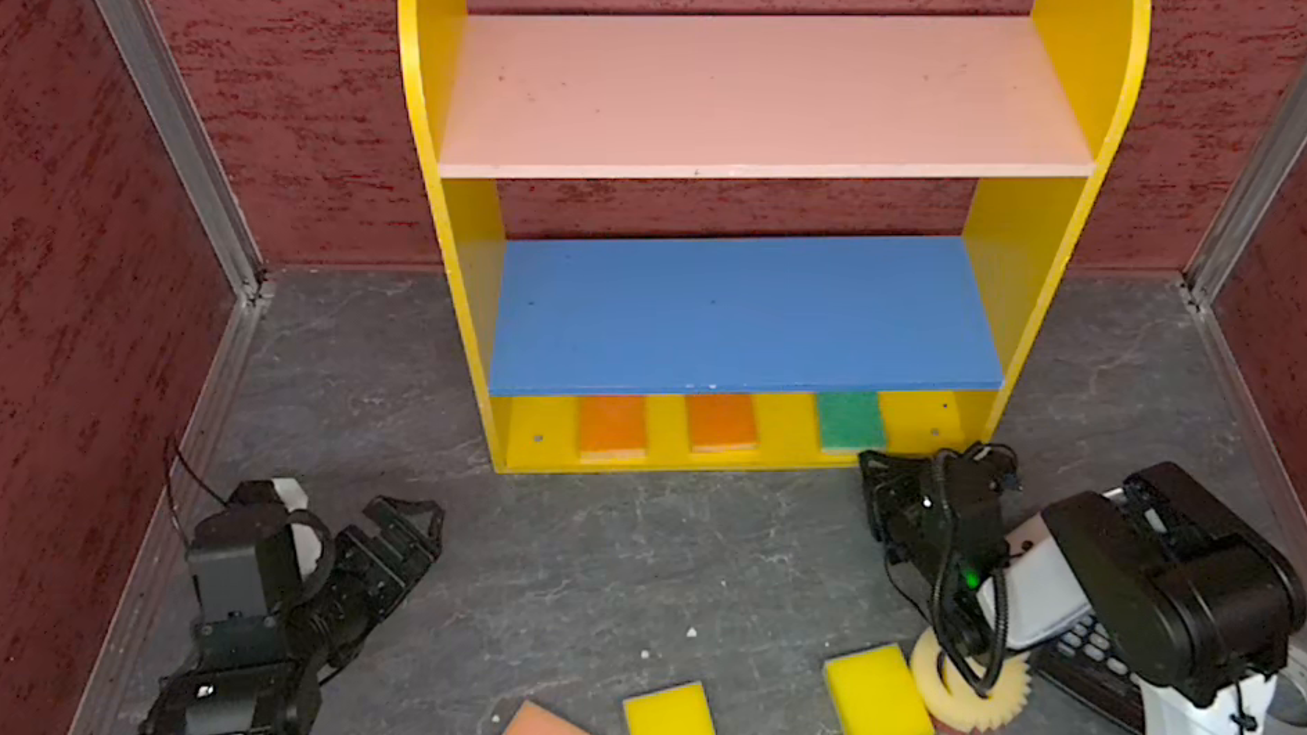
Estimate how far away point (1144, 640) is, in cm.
58.0
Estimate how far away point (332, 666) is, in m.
0.709
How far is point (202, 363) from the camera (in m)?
1.192
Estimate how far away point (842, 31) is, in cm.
86.2
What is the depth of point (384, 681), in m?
0.910
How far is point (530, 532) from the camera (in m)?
1.011
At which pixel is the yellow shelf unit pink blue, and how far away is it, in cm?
(594, 357), 91.9 cm
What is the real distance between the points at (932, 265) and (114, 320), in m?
0.828
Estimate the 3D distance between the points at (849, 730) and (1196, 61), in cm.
76.6
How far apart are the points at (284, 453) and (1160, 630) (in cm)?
85.3
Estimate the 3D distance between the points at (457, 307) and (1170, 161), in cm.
82.9
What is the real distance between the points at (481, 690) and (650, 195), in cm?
58.0
